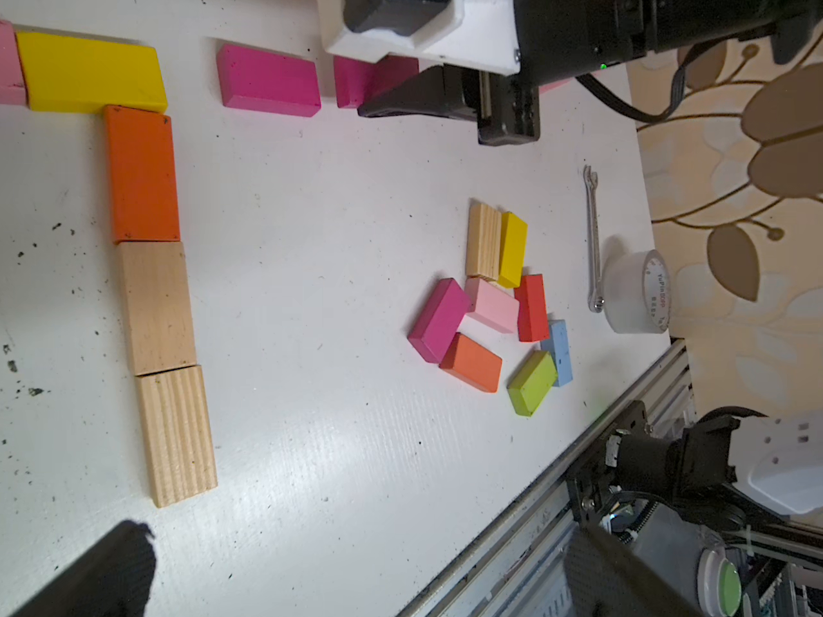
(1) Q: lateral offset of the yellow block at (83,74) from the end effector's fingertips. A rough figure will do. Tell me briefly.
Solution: Estimate: 13 centimeters to the left.
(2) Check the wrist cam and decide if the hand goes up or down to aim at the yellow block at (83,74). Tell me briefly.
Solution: It's up.
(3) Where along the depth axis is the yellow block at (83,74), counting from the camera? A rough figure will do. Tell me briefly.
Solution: Maybe 20 centimeters.
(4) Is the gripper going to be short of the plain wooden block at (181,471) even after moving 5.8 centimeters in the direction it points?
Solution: yes
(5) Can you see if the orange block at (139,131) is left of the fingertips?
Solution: yes
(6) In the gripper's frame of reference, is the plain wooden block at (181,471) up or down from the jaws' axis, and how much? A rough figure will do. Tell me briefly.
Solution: You'd move 8 centimeters down.
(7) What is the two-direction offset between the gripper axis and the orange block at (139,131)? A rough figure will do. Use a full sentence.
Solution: Move the gripper 11 centimeters to the left and 6 centimeters up.
